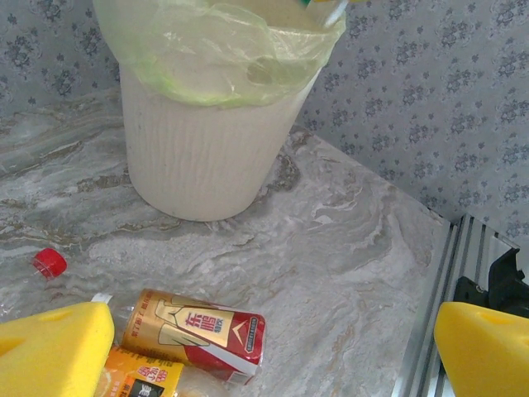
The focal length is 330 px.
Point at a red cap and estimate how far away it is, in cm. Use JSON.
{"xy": [48, 260], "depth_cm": 33.9}
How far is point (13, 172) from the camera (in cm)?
45.2
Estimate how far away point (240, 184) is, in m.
0.454
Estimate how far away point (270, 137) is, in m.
0.406
